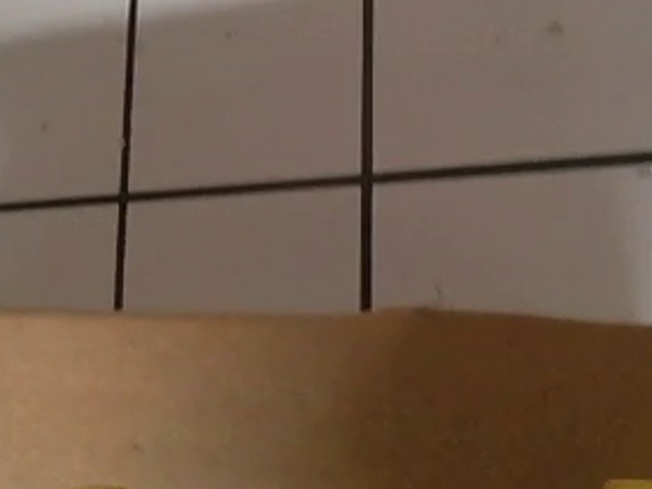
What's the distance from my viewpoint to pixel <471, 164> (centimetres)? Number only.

28.0

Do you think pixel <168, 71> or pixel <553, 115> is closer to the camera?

pixel <553, 115>

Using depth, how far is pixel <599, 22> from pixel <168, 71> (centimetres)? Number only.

15.7

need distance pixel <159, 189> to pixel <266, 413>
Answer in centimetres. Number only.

22.8

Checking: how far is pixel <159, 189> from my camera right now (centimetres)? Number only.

33.5

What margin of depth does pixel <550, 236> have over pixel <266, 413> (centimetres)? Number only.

14.9

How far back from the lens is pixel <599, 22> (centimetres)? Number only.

26.6

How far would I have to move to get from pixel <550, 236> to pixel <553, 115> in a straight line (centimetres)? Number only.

3.6

